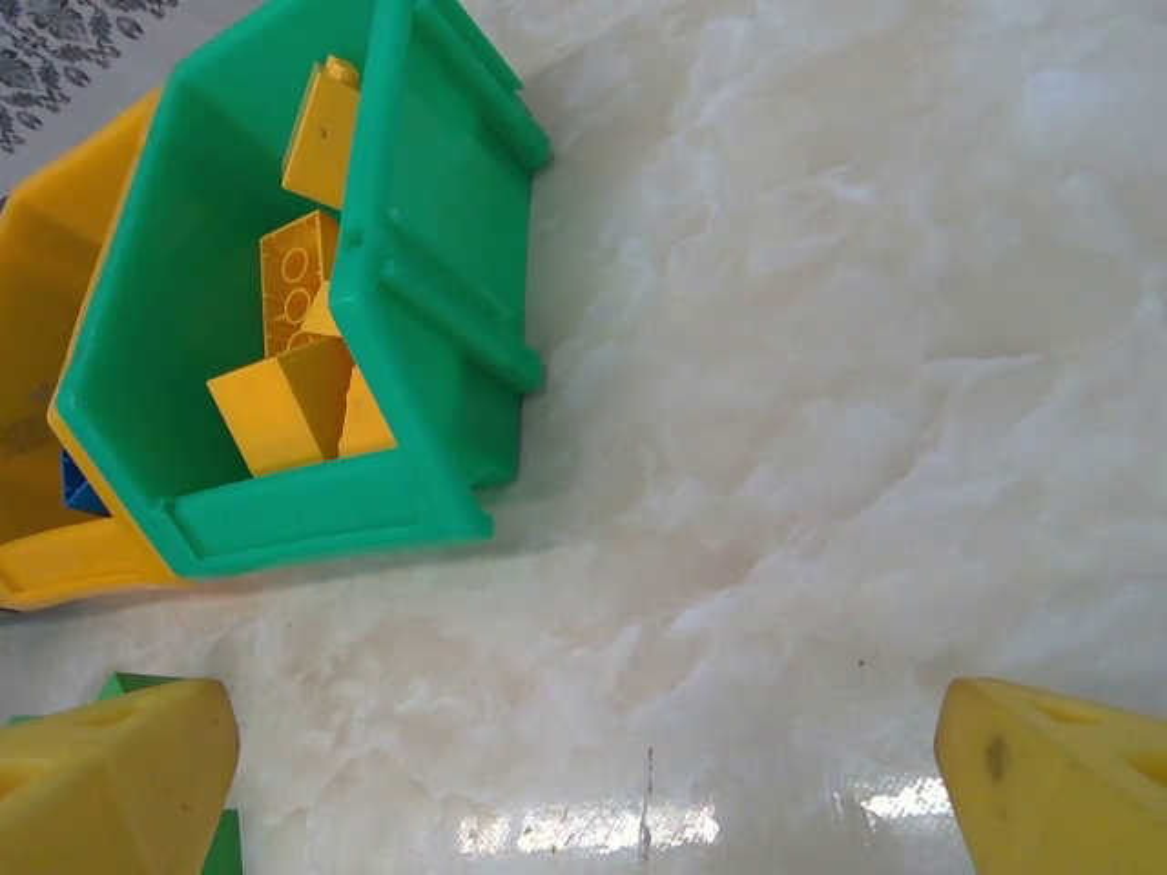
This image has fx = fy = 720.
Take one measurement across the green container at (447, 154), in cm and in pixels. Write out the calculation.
True size ≈ 13.0 cm
Opposite edges: (101, 280), (524, 294)
Apparent size = √((524 − 101)² + (294 − 280)²) = 423 px
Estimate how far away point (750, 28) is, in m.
0.230
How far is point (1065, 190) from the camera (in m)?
0.161
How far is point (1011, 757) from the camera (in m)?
0.079
